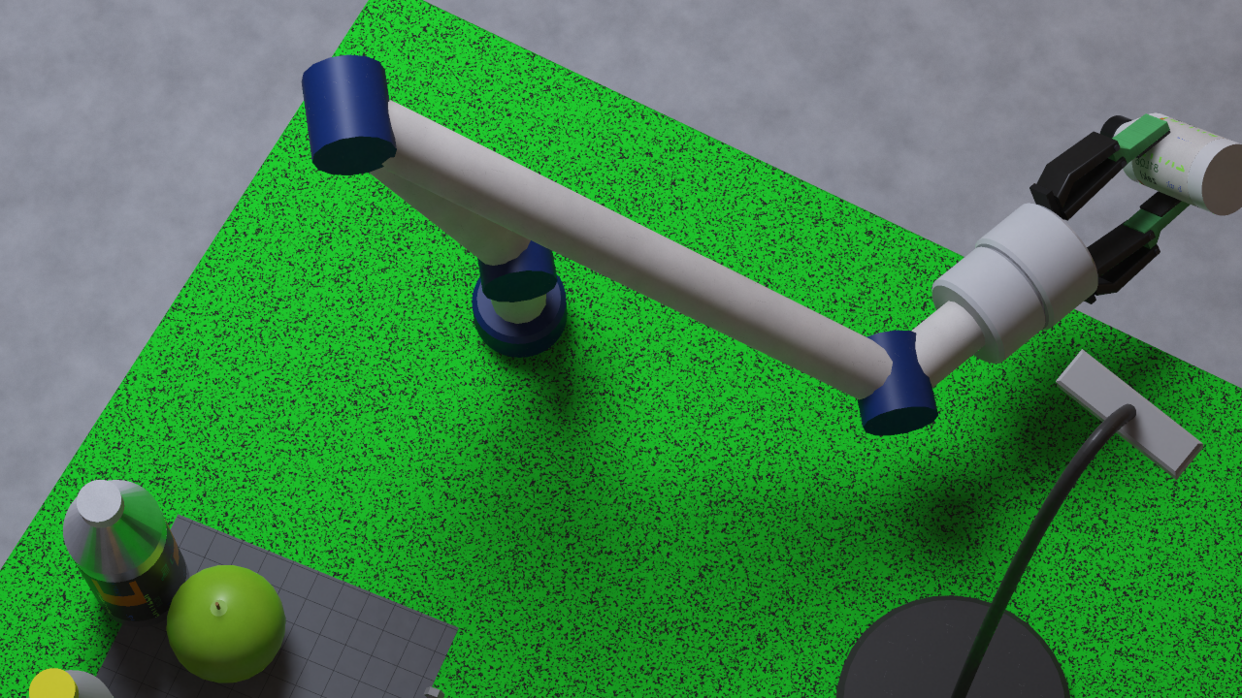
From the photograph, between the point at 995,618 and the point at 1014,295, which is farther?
the point at 1014,295

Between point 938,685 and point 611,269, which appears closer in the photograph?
point 611,269

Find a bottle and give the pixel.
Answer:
[124,551]

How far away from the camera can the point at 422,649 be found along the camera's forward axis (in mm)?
2045

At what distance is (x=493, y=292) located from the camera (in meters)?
2.022

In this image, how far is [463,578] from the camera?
2.066 m

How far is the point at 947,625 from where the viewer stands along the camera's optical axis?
80.00 inches

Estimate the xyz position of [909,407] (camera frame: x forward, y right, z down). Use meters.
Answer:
(1.962, 0.200, 0.041)

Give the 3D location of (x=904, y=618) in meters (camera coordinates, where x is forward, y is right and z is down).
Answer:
(2.034, 0.204, 0.194)

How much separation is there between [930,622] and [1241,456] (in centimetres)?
27.4

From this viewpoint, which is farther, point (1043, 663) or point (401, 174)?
point (1043, 663)

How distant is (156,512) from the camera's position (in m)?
1.948

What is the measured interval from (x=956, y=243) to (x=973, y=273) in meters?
1.097

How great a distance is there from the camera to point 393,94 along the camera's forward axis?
2.216 metres

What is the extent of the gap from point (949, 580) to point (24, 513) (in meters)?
1.252

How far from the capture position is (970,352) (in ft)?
6.559

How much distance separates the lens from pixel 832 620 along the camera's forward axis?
205.2 centimetres

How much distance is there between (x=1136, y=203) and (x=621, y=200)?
3.537 feet
